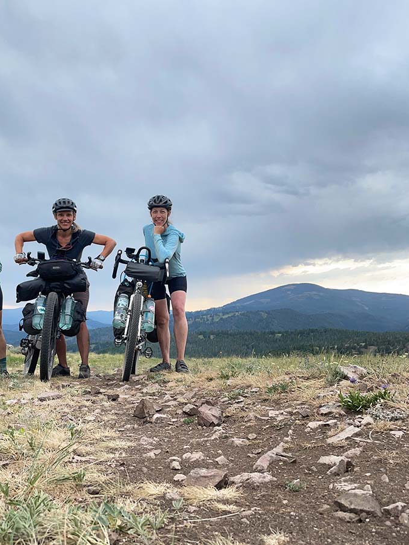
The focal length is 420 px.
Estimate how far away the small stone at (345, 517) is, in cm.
232.8
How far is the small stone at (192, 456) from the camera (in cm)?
351.5
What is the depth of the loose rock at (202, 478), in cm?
285.7
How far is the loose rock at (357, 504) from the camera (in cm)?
240.8
